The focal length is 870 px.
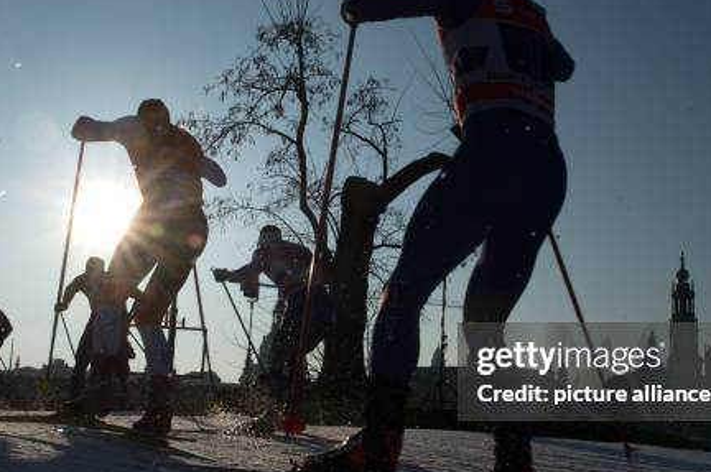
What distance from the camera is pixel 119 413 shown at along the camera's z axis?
8306 millimetres

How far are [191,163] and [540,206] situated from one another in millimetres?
2688

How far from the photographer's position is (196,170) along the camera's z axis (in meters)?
4.95

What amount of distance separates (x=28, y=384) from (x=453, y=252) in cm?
2144

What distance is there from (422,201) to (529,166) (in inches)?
13.7

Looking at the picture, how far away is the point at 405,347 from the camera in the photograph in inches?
100

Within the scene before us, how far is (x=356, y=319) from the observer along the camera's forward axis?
16.4m

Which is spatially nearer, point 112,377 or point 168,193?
point 168,193

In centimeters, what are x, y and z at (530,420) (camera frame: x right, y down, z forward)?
(53, 55, 258)

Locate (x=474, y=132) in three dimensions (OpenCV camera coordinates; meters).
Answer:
(0.36, -0.31, 2.62)

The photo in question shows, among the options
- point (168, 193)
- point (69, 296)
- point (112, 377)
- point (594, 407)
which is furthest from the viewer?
point (594, 407)

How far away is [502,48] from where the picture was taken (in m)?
2.67

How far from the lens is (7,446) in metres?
2.57

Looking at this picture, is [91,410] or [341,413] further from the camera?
[341,413]

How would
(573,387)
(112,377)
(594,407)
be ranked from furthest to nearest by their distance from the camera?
(594,407) → (573,387) → (112,377)

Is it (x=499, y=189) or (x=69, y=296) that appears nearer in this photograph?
(x=499, y=189)

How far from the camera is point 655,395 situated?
78875mm

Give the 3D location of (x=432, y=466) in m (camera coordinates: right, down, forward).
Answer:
(0.36, 1.07, 3.98)

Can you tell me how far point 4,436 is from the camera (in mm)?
2902

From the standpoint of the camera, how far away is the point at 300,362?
3.42 meters

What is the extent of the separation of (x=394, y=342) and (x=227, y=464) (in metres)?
0.75

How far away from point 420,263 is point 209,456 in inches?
47.8

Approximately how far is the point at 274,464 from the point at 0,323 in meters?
8.86
